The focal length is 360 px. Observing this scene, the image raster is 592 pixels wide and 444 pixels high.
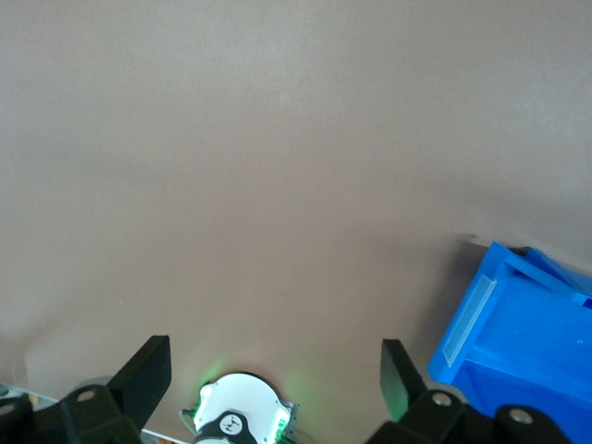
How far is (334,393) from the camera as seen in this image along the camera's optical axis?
653 mm

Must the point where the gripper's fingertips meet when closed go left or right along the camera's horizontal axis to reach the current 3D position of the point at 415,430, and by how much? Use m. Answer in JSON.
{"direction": "right", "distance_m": 0.039}

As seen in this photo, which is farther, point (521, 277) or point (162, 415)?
point (162, 415)

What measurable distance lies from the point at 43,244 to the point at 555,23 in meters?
0.88

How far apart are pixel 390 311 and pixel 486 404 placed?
0.601ft

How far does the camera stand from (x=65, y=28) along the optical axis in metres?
0.55

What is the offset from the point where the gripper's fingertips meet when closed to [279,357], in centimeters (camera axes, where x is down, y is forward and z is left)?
(17.7, 48.8, 2.4)

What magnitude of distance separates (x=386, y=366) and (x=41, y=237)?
29.37 inches

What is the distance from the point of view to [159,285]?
0.65m

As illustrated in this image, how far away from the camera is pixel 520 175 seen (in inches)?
19.38

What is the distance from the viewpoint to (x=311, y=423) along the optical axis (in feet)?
2.24

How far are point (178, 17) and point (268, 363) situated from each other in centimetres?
58.8

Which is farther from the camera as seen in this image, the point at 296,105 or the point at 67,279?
the point at 67,279

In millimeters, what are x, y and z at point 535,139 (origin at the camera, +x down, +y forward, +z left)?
(-116, 477, -317)

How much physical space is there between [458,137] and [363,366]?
15.97 inches

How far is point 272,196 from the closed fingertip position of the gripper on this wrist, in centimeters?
41.7

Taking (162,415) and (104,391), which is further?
(162,415)

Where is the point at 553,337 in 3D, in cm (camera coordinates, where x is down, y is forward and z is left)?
(16.8, 53.7, -38.5)

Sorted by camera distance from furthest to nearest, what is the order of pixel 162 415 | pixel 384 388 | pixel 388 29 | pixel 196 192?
pixel 162 415 → pixel 196 192 → pixel 388 29 → pixel 384 388

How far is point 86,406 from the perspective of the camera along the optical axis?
100mm

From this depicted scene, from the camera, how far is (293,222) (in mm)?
572

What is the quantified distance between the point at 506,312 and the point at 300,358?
0.35 m

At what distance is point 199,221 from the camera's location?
60.2cm

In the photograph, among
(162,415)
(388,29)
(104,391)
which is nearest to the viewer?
(104,391)

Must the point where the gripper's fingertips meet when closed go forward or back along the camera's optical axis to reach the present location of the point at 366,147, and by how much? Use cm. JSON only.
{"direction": "forward", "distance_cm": 35.5}

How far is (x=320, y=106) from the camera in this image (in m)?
0.52

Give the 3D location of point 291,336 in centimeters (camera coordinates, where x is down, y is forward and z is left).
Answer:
(19.5, 63.4, 1.2)
